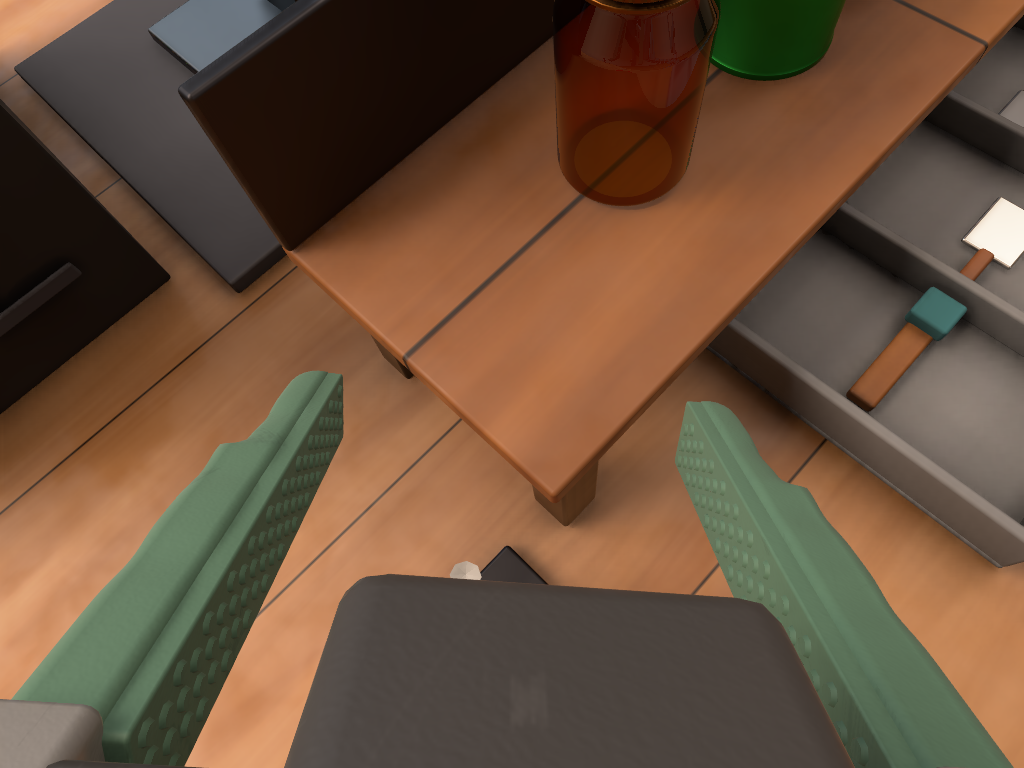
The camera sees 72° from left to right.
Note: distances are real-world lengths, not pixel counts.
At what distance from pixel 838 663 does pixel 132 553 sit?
0.351 metres

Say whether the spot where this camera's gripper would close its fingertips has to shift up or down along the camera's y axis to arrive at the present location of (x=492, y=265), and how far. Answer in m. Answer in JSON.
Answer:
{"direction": "up", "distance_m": 0.053}

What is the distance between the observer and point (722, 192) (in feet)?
0.887

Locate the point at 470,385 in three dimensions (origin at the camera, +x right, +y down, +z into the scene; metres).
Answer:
(-0.015, 0.001, 0.247)

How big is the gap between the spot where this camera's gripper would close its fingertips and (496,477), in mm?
185

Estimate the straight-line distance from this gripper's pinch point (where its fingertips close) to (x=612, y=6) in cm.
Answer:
12.0

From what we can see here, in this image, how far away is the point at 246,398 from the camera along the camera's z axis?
1.242 ft

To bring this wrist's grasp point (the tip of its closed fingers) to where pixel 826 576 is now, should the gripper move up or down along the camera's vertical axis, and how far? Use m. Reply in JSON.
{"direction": "down", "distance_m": 0.021}

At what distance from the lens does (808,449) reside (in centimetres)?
34.1

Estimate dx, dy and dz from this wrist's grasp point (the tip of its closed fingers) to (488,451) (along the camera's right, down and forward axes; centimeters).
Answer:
(-1.2, 2.6, 18.7)

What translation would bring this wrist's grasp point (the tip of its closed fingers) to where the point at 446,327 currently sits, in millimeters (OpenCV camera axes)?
(-24, -29, 89)

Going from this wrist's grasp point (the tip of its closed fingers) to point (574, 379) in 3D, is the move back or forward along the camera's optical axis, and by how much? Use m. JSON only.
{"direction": "forward", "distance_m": 0.076}

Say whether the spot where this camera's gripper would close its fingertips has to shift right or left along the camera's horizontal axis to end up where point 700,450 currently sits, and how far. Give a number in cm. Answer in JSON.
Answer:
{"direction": "right", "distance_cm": 4.0}

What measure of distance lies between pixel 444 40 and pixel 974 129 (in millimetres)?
309

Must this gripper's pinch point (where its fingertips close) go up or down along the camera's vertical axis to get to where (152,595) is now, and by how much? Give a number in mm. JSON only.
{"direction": "down", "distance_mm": 19}

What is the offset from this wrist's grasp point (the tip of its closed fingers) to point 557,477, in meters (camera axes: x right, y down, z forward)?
(0.015, 0.023, 0.063)

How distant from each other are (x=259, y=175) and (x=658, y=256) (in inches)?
5.69

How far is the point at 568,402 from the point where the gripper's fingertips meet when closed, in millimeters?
76

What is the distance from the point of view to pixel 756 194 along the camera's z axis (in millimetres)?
269

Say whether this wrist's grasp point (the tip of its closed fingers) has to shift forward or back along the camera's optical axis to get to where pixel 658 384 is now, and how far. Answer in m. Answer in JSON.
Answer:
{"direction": "forward", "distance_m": 0.073}
